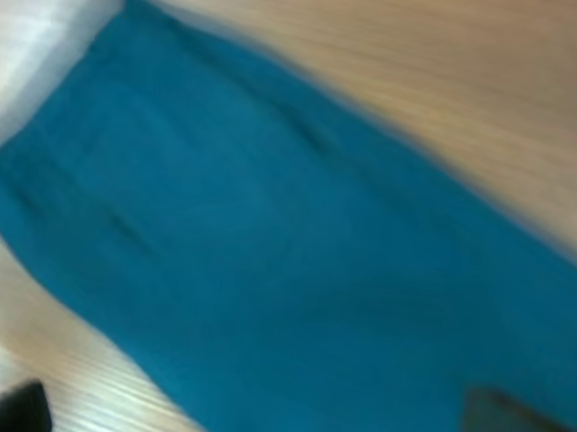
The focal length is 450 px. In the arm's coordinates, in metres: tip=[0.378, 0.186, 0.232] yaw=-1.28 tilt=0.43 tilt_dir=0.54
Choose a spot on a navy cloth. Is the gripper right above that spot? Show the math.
Navy cloth: pixel (316, 289)
Going straight down, the gripper lands at: (303, 283)
Error right in the image: about 0.009 m
Error up in the image: about -0.004 m
Image right, in the arm's axes = (cos(yaw), sin(yaw)) = (cos(-1.28), sin(-1.28)) = (0.287, -0.958)
Image up, in the arm's axes = (-sin(yaw), cos(yaw)) = (0.958, 0.287)
Move = error right * image right + error up * image up = 0.009 * (0.287, -0.958) + (-0.004) * (0.958, 0.287) = (-0.001, -0.010) m
Goal = tip + move = (0.378, 0.186) + (-0.001, -0.010) = (0.377, 0.176) m
Distance to move = sqrt((-0.001)^2 + (-0.010)^2) = 0.010 m
Lined up (within 0.02 m)? 0.010 < 0.02, so yes
